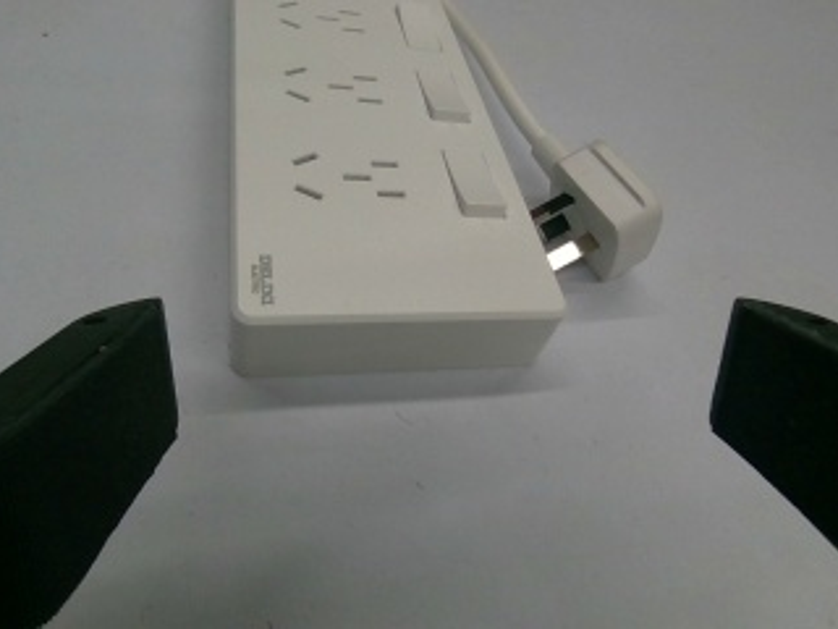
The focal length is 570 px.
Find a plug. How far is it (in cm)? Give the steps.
Pixel: (608, 213)
Edge pixels: (566, 155), (624, 270)
Size in pixels = sqrt((624 - 566)**2 + (270 - 155)**2) = 129 px
True size ~ 4.1 cm
Distance = focal length * true size / size in pixels = 570 * 4.1 / 129 = 18.1 cm
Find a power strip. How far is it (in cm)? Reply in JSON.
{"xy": [391, 271], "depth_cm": 14.6}
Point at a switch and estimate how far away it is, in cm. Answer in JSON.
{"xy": [480, 200], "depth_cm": 16.4}
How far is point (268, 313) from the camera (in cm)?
13.2
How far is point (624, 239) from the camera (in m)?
0.170
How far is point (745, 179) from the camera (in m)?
0.251
